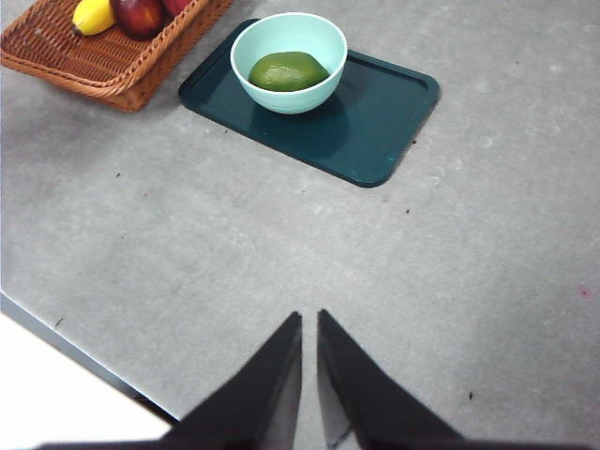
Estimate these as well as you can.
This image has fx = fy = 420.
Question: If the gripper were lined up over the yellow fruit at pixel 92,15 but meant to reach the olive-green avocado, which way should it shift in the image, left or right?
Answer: Right.

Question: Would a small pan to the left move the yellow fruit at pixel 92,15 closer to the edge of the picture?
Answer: No.

